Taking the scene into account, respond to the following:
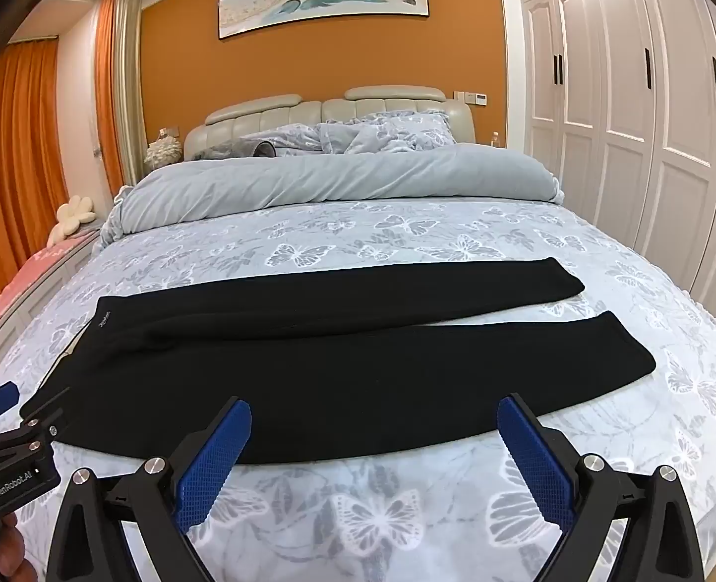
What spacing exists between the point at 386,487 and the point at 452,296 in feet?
0.918

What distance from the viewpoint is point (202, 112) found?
176.1cm

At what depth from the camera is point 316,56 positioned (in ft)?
5.304

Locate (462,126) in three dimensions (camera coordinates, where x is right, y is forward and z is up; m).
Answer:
(0.632, 1.643, 1.039)

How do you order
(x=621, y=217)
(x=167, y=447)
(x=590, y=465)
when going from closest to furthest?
(x=590, y=465) < (x=167, y=447) < (x=621, y=217)

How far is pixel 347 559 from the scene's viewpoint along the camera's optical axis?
15.8 centimetres

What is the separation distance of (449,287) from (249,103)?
1.931m

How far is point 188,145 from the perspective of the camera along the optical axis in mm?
1660

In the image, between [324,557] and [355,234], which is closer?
[324,557]

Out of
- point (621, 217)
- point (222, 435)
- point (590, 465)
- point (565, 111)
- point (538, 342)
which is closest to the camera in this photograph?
point (590, 465)

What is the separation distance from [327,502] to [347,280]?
328 millimetres

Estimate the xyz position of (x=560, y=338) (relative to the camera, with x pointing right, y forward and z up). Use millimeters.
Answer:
(254, 322, -56)

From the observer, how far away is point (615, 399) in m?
0.238

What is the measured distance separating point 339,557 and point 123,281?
77.1cm

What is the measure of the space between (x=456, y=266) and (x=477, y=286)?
65 millimetres

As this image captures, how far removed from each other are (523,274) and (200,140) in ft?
6.549

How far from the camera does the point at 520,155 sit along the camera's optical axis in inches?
35.11

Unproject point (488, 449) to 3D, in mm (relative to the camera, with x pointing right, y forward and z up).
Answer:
(115, 228, -139)

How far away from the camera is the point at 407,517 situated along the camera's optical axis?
7.30 inches

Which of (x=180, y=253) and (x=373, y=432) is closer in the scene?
(x=373, y=432)

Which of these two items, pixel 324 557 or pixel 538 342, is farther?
pixel 538 342

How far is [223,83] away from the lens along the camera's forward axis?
1670 millimetres

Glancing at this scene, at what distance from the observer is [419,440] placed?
242 millimetres
